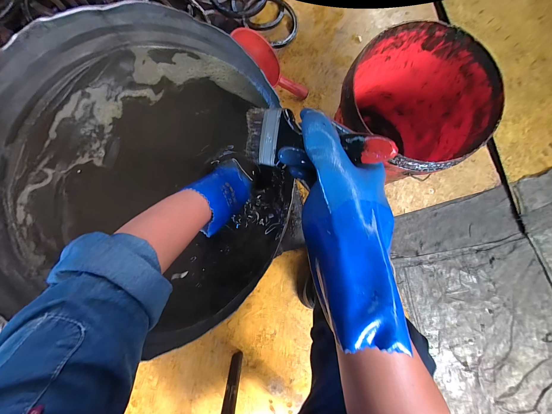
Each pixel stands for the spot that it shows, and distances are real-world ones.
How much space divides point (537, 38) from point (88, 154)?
59.14 inches

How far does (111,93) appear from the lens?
0.480m

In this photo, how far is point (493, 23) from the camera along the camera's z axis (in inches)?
34.62

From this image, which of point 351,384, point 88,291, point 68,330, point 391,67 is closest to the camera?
point 68,330

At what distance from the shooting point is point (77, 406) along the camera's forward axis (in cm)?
15.8

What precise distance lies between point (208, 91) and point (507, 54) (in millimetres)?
1092

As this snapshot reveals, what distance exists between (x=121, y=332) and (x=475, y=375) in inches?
38.72

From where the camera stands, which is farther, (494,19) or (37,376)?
(494,19)

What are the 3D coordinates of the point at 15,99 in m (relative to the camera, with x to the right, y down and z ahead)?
(-0.483, -0.199, 0.437)

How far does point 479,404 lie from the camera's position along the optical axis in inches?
28.08

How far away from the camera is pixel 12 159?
1.531ft

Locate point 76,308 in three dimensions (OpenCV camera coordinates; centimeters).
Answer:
(-15.6, 8.0, 18.5)

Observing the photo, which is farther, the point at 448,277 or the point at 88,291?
the point at 448,277

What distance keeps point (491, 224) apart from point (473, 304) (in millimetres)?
260

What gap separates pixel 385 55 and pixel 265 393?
1.003 m

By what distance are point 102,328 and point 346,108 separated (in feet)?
1.711

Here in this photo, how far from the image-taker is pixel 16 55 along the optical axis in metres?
0.406

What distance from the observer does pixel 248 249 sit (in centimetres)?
44.1

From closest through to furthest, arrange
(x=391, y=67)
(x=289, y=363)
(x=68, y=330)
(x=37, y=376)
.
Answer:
(x=37, y=376), (x=68, y=330), (x=391, y=67), (x=289, y=363)

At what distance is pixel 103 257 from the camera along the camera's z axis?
21.3cm

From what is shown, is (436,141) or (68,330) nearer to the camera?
(68,330)

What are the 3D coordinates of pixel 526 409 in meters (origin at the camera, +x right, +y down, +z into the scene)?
(0.753, 0.612, 0.711)

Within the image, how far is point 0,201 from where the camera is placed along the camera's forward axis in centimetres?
45.0
